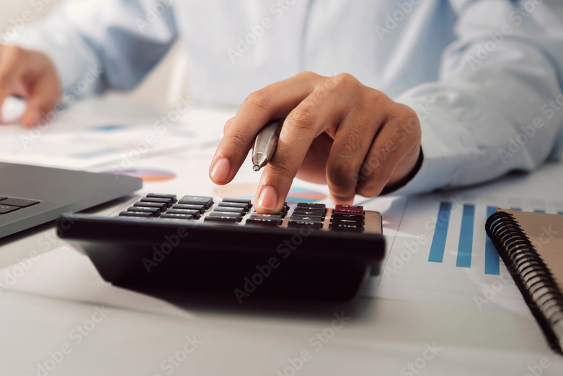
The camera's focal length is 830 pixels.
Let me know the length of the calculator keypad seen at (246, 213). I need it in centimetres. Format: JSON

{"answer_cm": 11}

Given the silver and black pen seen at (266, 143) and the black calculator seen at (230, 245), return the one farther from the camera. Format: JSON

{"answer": "silver and black pen"}

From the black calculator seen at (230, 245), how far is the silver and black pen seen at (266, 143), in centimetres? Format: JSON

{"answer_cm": 11}

